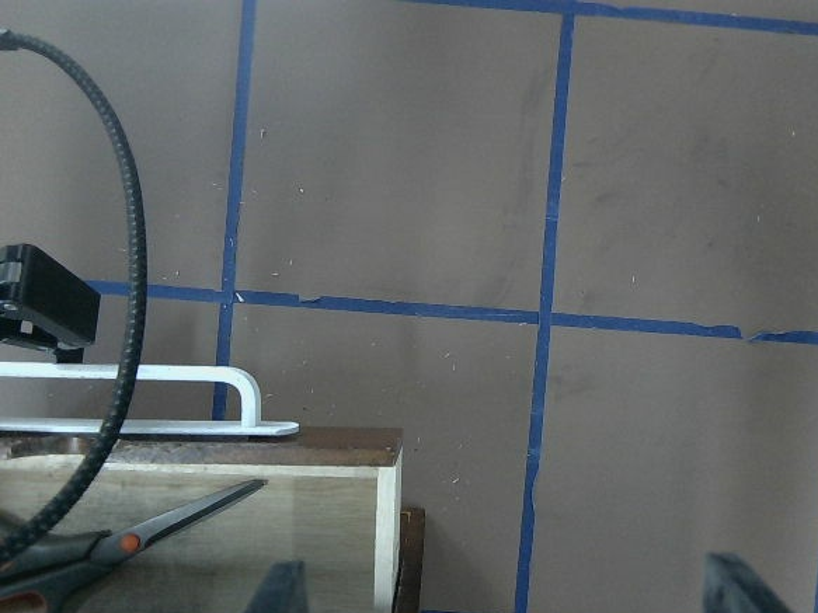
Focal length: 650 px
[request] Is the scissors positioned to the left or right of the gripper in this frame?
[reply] left
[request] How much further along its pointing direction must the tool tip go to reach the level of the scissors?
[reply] 185 millimeters
